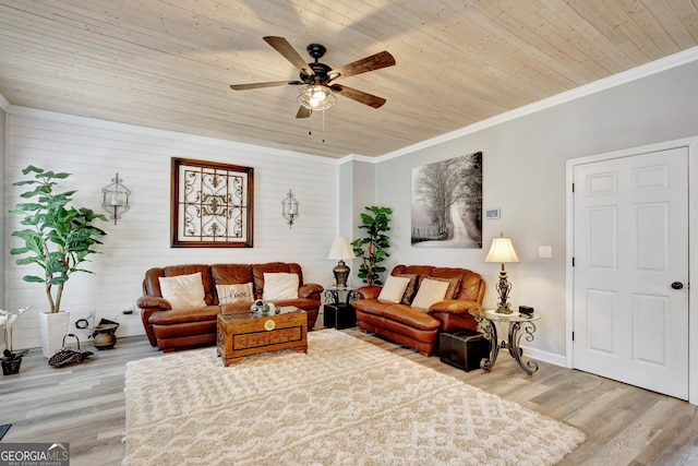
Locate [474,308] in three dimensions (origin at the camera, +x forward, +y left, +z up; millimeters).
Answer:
(3732, -1417, -846)

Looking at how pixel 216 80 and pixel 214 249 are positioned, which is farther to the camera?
pixel 214 249

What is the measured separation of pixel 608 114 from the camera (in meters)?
3.23

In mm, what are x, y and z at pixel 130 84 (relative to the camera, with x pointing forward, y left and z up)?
(3355, 2211, 1500)

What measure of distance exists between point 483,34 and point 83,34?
10.1 ft

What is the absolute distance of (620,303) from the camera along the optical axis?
3.12 meters

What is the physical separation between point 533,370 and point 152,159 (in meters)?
5.42

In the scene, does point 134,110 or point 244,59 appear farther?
point 134,110

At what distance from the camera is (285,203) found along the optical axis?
5793mm

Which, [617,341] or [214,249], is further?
[214,249]

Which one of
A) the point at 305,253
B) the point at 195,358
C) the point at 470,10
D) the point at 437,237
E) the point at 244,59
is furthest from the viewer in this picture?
the point at 305,253

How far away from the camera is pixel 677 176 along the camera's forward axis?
2793 millimetres

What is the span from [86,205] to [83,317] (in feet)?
4.69

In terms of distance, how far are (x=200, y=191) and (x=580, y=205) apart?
4920mm

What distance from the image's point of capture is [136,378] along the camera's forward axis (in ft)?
10.2

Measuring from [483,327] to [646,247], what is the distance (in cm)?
171

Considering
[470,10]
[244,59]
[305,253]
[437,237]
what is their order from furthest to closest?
[305,253] > [437,237] > [244,59] > [470,10]

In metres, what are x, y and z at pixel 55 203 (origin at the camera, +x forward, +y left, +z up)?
(3.66, 3.24, 0.32)

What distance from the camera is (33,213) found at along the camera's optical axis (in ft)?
13.2

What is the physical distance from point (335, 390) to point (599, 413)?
6.77 ft

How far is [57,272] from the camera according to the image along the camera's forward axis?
148 inches

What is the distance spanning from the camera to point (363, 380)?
10.1 ft

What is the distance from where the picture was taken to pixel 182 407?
2562 millimetres
